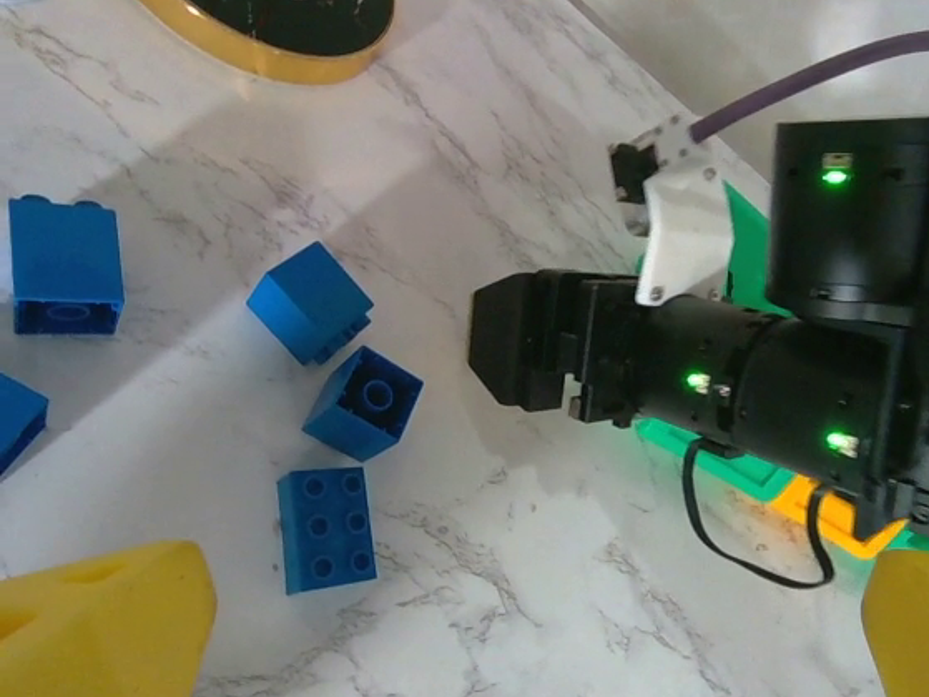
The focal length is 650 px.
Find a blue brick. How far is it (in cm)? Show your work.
Location: (308, 301)
Edge pixels: (277, 266), (347, 344)
Size in the image = √((347 - 277)² + (344 - 266)²) = 105 px
Actual size ≈ 4.4 cm
Depth = focal length × actual size / size in the image = 650 × 4.4 / 105 = 27.2 cm
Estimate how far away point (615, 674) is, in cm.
34.8
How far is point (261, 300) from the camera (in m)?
0.28
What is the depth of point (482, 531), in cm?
32.8
